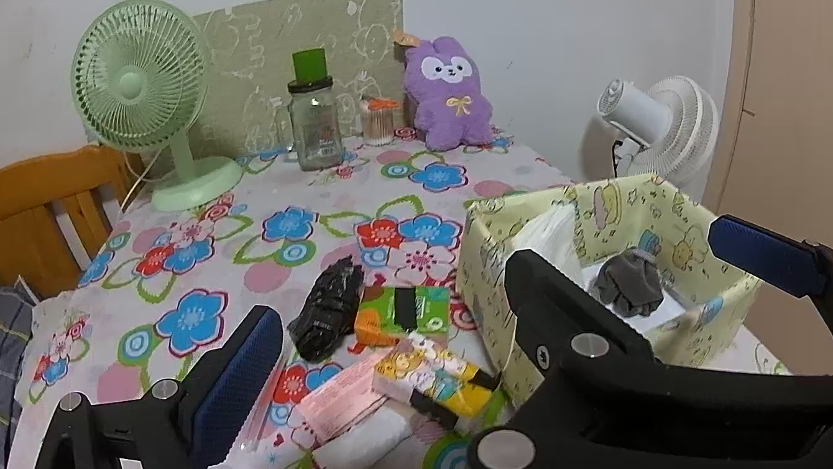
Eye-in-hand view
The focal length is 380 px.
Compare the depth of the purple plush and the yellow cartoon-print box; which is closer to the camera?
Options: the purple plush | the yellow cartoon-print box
the yellow cartoon-print box
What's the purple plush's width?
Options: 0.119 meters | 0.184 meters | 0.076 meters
0.119 meters
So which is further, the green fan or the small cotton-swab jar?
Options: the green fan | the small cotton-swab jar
the small cotton-swab jar
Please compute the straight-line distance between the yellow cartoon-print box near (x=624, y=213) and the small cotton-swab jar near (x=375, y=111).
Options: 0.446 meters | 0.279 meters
0.446 meters
